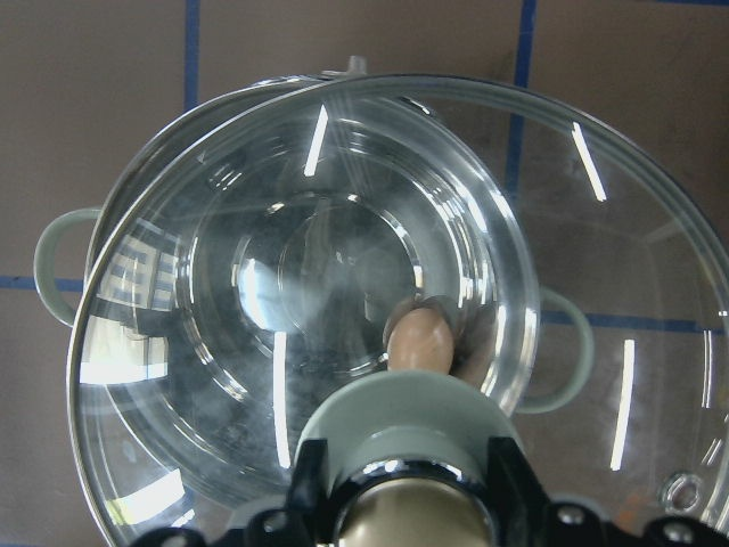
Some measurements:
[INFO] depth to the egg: 27 centimetres
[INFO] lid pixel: (615, 263)
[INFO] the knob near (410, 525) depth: 12 centimetres
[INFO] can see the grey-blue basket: no
